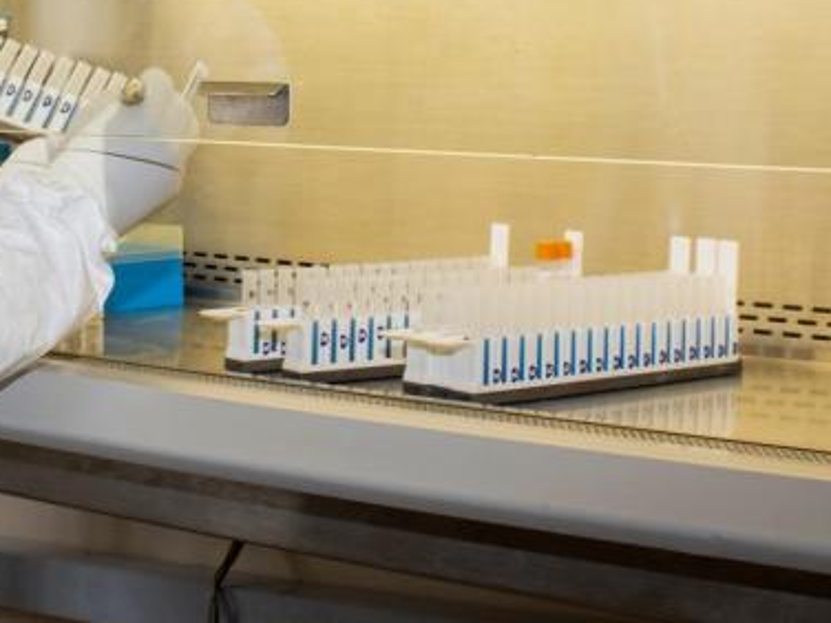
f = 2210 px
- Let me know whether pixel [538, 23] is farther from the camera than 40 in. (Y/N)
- Y
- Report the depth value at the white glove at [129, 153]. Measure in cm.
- I'd estimate 163.2 cm.
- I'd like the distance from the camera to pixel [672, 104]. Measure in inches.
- 70.2 in or so.
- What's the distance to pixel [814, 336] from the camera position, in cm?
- Close to 172.6 cm.
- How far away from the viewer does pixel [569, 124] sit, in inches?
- Approximately 71.7 in.
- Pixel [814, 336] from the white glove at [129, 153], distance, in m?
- They're about 0.561 m apart.
